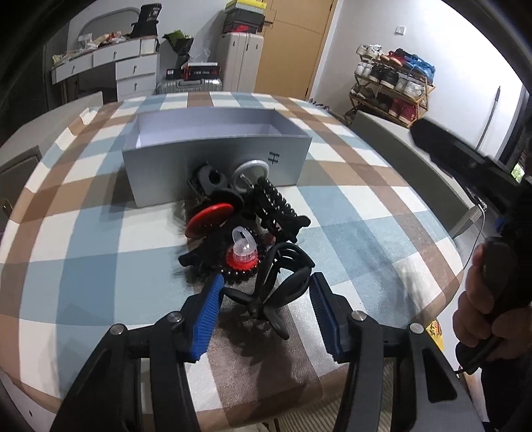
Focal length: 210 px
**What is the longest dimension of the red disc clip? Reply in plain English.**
The longest visible dimension of the red disc clip is 4.1 cm.

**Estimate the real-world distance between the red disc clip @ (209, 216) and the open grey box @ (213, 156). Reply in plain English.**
A string stretched from the red disc clip to the open grey box would measure 6.2 cm.

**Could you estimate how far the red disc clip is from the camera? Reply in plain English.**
The depth of the red disc clip is 14.2 cm.

